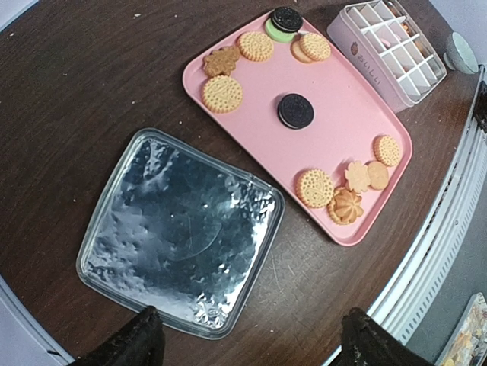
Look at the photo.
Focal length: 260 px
> Relative to the tan cookie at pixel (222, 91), is the gripper on the right or the left in this photo?
Right.
> As the picture shows it, must the pink tray at pixel (352, 114) be moved right or left so that it lines up with the unmoving gripper?
Left.
